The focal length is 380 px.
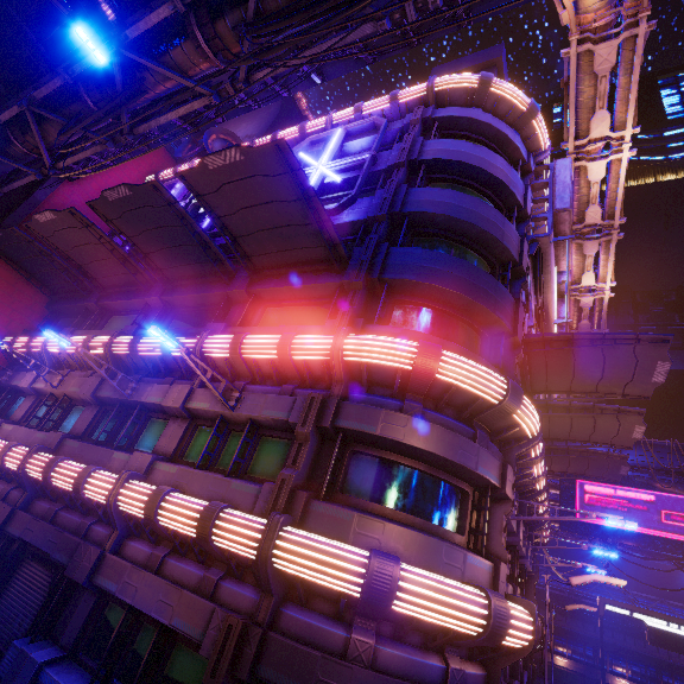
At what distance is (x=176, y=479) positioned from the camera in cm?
1013

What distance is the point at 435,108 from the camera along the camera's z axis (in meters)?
16.4

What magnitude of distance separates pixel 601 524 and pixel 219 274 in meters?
28.5

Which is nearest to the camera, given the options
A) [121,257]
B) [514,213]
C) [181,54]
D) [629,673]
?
[181,54]

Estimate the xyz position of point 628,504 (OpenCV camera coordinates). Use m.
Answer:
(18.94, 10.70, 24.71)

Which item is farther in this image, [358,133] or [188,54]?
[358,133]

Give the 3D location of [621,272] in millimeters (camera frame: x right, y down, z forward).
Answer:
(58185, -14440, 77882)

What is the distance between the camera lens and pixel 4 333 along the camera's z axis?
19984 mm

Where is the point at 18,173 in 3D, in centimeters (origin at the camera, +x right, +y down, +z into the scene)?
(-1502, -781, 1795)

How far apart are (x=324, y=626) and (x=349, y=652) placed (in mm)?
603

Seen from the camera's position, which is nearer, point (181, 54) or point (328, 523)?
point (328, 523)

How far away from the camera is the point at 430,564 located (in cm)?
754

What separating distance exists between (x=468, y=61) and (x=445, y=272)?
1782 cm

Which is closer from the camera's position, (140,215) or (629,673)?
(140,215)

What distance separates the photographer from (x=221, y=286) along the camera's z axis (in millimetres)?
14914

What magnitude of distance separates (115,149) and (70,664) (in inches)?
809

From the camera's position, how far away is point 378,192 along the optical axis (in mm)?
13836

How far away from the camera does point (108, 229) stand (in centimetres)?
2445

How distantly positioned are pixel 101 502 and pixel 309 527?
6.53 meters

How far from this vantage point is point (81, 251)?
17.0m

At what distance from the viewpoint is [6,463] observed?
13.3 m

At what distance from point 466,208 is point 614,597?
46.2 metres

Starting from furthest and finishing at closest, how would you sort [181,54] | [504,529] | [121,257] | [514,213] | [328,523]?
[121,257]
[514,213]
[181,54]
[504,529]
[328,523]
